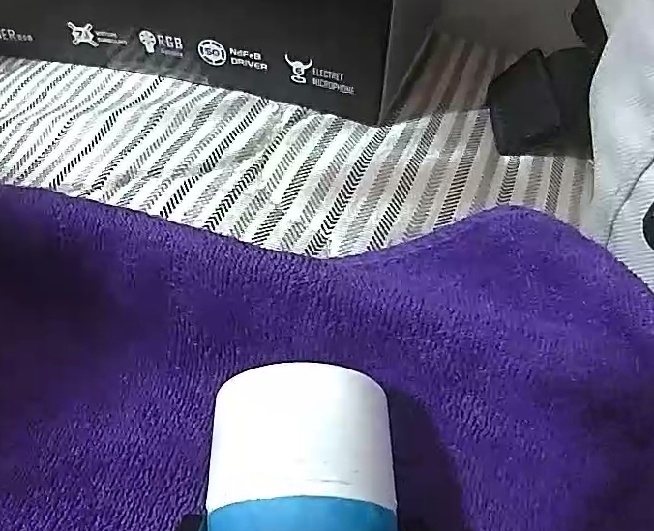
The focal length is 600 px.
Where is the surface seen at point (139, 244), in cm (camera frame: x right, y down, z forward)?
(-4.2, -0.6, 12.9)

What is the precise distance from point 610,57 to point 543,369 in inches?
2.81

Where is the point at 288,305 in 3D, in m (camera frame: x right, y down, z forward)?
(-0.008, 0.008, 0.121)

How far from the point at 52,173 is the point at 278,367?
139mm

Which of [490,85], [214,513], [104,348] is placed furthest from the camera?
[490,85]

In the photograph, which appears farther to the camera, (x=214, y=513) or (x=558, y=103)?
(x=558, y=103)

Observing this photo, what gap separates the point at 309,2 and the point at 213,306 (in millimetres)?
113

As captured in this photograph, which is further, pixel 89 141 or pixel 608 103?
pixel 89 141

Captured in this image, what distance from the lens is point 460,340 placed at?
0.115m

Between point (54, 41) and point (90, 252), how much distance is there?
0.154 meters

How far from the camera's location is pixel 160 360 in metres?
0.137

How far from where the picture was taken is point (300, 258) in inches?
5.00

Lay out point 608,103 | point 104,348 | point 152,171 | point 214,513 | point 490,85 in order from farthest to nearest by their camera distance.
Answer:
point 490,85
point 152,171
point 104,348
point 608,103
point 214,513

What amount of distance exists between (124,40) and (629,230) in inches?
7.77

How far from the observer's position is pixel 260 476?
9.4 cm

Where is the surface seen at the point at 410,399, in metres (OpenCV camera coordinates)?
(0.017, 0.027, 0.119)

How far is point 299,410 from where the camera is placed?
0.101 metres

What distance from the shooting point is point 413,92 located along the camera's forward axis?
9.02 inches

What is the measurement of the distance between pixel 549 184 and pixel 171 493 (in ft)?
0.524

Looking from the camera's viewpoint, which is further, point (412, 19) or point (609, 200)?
point (412, 19)

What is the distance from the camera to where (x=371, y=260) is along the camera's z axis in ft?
0.435

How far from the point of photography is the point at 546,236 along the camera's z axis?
0.413ft

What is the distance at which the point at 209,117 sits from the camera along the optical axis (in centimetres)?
21.5
